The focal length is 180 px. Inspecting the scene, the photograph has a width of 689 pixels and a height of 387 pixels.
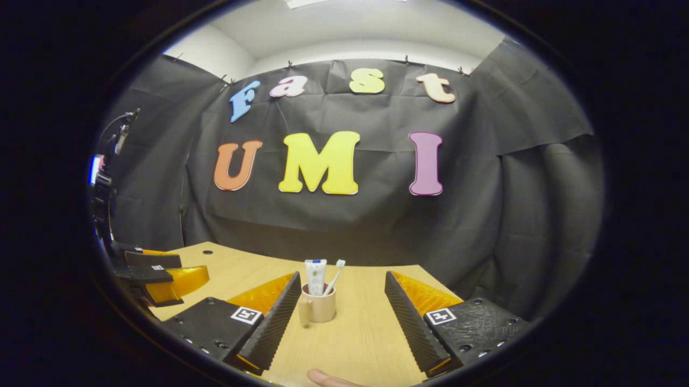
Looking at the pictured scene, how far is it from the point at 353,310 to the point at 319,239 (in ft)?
1.285

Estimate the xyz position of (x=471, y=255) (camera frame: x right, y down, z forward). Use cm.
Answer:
(58.4, 30.5, 61.1)

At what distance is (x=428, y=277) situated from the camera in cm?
56.6

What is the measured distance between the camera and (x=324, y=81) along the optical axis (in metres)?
0.802

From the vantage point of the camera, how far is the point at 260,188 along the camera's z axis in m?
0.762

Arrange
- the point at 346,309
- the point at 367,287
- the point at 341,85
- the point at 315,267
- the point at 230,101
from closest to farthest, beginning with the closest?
the point at 315,267
the point at 346,309
the point at 367,287
the point at 341,85
the point at 230,101

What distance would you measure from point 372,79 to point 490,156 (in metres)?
0.776

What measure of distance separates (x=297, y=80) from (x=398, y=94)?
0.640m

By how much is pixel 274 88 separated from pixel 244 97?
266mm

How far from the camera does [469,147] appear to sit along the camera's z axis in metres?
0.617

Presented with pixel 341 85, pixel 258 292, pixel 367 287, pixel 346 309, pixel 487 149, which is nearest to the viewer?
pixel 258 292

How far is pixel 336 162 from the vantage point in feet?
2.367

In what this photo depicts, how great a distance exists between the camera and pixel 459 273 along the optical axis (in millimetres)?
628

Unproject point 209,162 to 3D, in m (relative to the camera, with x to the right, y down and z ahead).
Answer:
(-0.876, -0.258, 0.821)

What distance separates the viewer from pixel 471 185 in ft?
2.022

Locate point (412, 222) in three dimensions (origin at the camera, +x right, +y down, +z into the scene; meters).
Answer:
(0.271, 0.118, 0.670)

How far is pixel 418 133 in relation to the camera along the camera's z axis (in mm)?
641

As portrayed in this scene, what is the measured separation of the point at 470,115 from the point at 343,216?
862 mm

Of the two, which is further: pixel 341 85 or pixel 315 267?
pixel 341 85

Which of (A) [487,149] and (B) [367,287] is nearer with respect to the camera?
(B) [367,287]

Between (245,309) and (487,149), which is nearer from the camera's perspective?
(245,309)

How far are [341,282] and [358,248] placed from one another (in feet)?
0.648

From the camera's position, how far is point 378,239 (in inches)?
27.43
